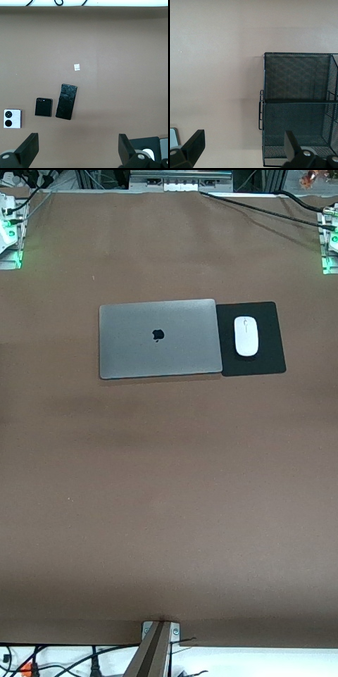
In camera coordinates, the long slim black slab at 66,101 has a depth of 0.62 meters.
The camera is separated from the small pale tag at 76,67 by 0.63 meters.
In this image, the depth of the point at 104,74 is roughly 0.63 meters.
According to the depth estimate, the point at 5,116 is 0.62 meters from the camera.
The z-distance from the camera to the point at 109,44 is 0.63 meters.
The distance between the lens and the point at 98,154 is 0.63 meters.
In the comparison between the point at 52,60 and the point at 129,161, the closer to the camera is the point at 129,161.
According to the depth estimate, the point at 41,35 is 0.63 meters from the camera.
